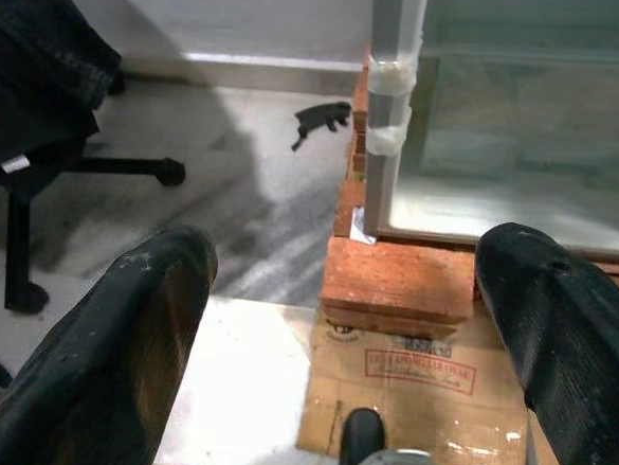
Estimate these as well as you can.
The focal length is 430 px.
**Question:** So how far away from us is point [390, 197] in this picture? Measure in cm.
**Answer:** 48.1 cm.

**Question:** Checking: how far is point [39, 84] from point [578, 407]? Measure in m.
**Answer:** 0.597 m.

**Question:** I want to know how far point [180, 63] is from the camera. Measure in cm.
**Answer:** 94.8 cm.

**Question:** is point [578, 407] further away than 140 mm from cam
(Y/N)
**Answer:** N.

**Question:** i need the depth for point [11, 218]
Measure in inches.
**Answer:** 31.8 in.

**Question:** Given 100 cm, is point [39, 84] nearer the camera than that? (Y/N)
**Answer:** Y.

